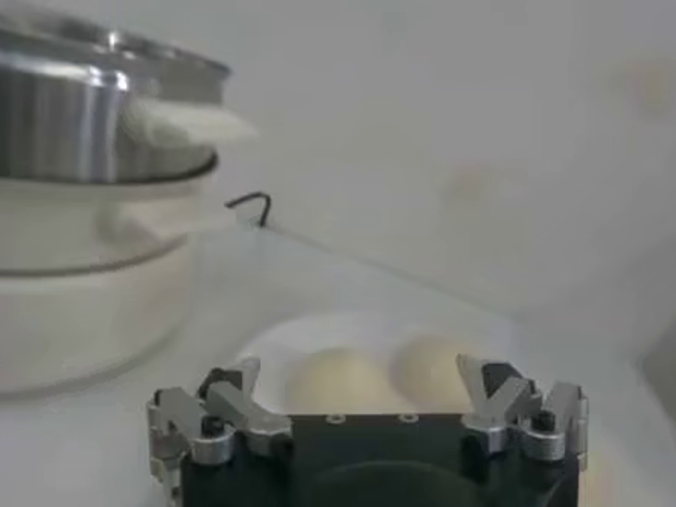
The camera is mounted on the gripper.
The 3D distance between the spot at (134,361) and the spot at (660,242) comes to 56.4 centimeters.
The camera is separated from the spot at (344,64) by 63.0 centimeters.
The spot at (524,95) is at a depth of 57.8 centimeters.
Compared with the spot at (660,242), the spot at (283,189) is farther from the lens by 12.5 centimeters.
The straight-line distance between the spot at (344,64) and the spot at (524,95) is 22.0 centimeters.
